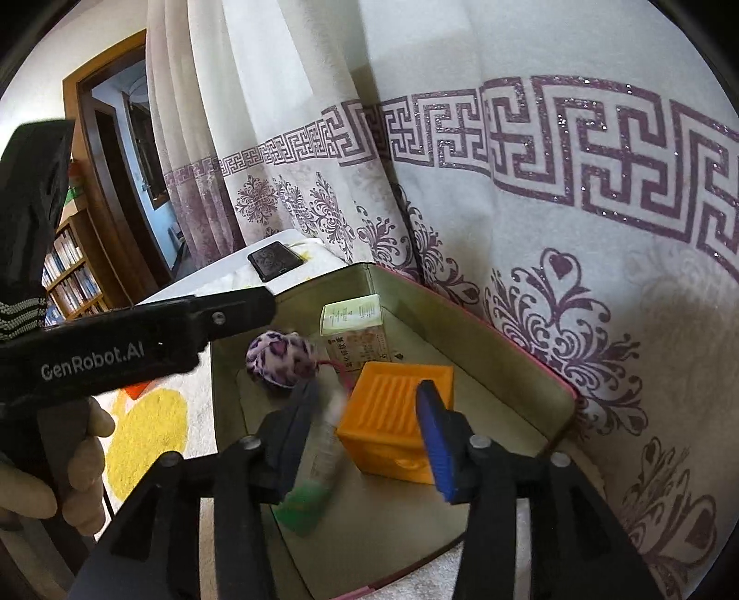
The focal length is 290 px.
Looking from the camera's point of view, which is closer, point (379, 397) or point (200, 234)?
point (379, 397)

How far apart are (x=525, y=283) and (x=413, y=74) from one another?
5.58 inches

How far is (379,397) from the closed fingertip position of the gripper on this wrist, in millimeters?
24

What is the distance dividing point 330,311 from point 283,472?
18.2 cm

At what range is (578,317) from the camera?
102mm

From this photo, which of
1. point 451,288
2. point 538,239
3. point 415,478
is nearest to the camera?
point 538,239

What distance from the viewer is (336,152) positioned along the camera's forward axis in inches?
7.62

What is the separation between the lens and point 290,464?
0.077 meters

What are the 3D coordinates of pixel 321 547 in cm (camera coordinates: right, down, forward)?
(-2.5, 14.0, 12.7)

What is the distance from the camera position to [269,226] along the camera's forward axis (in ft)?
2.367

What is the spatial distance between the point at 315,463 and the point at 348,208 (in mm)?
266

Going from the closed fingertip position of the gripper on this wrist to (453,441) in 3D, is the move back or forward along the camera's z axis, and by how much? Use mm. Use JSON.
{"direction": "back", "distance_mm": 49}

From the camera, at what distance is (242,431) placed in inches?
7.71

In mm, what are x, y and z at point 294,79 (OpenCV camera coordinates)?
(-86, -294, 254)

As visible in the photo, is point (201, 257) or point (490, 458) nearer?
point (490, 458)

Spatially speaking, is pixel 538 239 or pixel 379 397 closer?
pixel 538 239

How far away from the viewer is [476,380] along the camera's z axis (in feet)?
0.675

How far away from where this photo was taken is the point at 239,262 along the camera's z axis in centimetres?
57.1

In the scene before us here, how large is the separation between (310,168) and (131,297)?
1841 millimetres

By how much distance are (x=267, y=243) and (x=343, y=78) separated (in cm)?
53.5

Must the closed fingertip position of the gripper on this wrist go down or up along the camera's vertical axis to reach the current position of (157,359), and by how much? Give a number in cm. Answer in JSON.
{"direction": "up", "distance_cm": 2.5}

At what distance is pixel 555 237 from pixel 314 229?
18.01 inches

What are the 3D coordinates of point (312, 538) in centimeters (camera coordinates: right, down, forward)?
(-3.2, 13.8, 13.2)

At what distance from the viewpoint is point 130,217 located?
1871mm

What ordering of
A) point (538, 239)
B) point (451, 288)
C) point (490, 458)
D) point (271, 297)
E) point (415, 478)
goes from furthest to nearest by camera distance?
point (451, 288), point (415, 478), point (271, 297), point (538, 239), point (490, 458)

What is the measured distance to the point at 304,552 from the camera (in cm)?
12.5

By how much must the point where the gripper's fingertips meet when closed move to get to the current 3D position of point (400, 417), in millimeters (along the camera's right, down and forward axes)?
(18, 16, 10)
